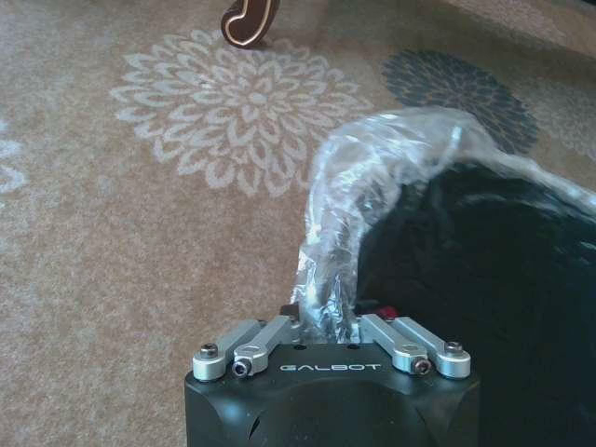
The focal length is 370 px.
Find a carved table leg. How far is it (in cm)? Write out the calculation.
Location: (249, 21)
Opposite edges: (221, 24), (270, 24)
Apparent size = 270 - 221 = 49 px
Real size ≈ 9.6 cm
Distance = focal length × real size / apparent size = 370 × 9.6 / 49 = 72.5 cm
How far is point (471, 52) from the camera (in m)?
0.984
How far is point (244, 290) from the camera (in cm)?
43.8
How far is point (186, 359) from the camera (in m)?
0.378
